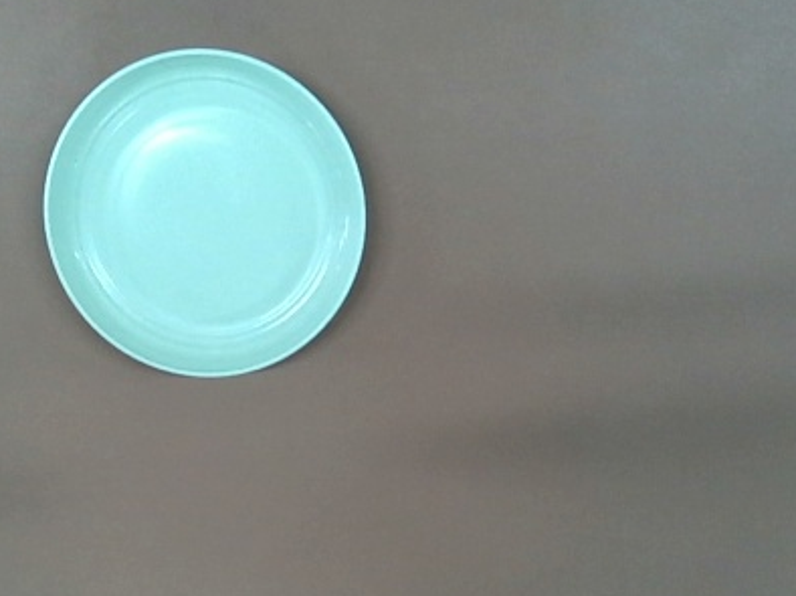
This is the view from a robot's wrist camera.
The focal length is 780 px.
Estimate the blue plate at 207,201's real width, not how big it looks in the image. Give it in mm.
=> About 197 millimetres.
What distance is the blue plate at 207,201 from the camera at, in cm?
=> About 49.8 centimetres.
